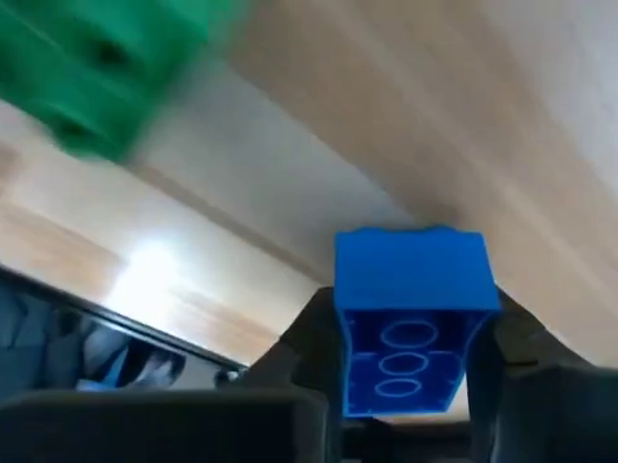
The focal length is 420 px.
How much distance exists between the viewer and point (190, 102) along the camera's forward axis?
0.078 m

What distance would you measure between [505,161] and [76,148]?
0.080m

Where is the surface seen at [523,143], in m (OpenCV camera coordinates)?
(0.037, -0.015, 0.070)

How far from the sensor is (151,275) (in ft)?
0.454

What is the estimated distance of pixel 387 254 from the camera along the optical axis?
0.089 m

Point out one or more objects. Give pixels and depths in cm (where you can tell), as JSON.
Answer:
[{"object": "green block", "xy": [81, 65]}, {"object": "blue block", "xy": [413, 320], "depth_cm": 8.3}]

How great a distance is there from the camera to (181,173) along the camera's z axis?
0.310 ft

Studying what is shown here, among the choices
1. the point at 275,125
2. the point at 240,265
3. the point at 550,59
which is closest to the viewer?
the point at 550,59

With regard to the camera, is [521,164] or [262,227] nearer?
[521,164]

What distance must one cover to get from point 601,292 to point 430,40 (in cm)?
8.1

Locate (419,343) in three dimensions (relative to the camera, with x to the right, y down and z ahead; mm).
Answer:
(24, 24, 89)

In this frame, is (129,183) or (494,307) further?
(129,183)

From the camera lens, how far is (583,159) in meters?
0.070

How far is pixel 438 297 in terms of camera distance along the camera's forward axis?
0.266 ft

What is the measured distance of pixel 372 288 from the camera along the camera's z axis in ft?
0.277

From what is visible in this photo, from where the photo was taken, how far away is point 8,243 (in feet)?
0.455

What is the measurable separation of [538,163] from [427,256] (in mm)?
28

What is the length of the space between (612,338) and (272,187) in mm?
108
